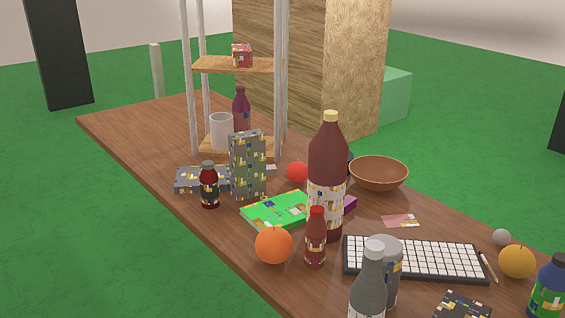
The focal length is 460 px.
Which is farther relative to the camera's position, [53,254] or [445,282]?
[53,254]

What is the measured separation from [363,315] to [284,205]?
0.496 meters

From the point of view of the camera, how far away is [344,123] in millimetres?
2898

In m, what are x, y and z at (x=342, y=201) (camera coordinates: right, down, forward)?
(0.137, 0.097, 1.049)

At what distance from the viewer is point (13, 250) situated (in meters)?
2.003

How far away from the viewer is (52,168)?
2.659m

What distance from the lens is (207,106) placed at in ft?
5.118

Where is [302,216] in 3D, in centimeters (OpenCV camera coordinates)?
(5.0, 14.3, 115.0)

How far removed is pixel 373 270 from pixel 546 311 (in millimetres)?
391

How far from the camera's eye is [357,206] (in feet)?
4.012

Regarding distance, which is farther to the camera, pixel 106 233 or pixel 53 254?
pixel 106 233

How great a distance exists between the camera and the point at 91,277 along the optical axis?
1858 mm

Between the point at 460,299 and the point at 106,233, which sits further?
the point at 106,233

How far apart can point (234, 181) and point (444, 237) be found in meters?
0.541

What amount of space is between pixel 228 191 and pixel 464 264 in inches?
24.73

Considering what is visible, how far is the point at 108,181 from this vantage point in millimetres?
2534

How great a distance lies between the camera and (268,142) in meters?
1.545
